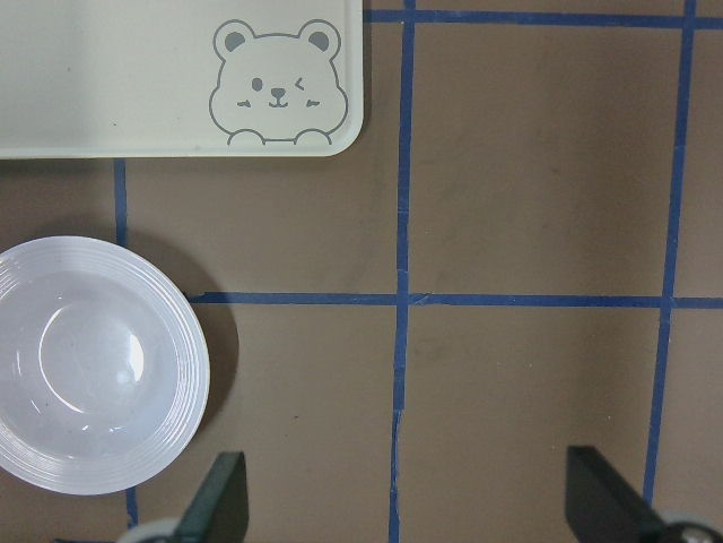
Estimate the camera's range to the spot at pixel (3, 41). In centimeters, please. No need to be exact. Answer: 43 centimetres
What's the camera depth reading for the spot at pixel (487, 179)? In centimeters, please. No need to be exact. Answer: 45 centimetres
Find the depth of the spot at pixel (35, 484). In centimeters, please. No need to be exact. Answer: 45 centimetres
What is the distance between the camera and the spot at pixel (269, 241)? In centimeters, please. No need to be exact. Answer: 46 centimetres
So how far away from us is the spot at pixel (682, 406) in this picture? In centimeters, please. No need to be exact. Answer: 48 centimetres
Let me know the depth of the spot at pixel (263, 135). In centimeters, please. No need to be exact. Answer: 44 centimetres
